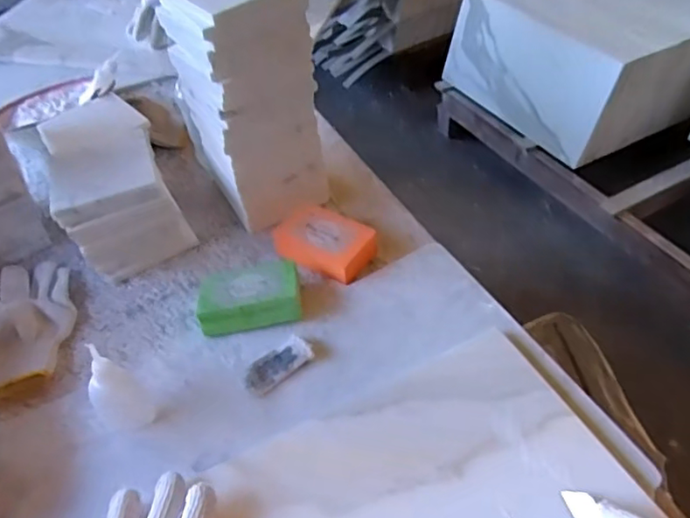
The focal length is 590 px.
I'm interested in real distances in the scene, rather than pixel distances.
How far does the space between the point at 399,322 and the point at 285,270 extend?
0.389ft

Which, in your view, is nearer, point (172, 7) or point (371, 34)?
point (172, 7)

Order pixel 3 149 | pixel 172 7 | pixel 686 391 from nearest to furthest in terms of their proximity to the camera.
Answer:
pixel 172 7, pixel 3 149, pixel 686 391

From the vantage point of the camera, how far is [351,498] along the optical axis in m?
0.431

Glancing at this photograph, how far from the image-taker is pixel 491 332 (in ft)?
1.718

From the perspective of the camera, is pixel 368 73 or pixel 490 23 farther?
pixel 368 73

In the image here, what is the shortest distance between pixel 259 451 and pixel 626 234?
138.2cm

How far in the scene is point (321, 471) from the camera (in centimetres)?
44.6

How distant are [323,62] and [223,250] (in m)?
1.721

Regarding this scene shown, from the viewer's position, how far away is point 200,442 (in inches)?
18.72

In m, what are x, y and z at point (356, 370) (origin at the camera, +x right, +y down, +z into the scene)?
(0.010, 0.096, 0.507)

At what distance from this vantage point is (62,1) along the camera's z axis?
42.04 inches

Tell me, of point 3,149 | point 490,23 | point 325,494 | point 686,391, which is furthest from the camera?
point 490,23

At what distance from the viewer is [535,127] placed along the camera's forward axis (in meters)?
1.761

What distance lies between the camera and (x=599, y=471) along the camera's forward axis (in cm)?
42.6

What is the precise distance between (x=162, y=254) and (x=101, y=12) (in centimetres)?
68.2

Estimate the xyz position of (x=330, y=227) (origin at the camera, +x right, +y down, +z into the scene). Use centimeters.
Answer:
(-1.5, -3.3, 60.3)

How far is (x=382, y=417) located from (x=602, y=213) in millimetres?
1337

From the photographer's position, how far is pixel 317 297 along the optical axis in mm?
574

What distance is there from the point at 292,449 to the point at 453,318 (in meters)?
0.186

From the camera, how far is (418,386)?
488 mm

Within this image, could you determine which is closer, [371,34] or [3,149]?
[3,149]

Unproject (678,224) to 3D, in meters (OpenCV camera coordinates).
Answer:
(0.970, -0.101, 1.738)
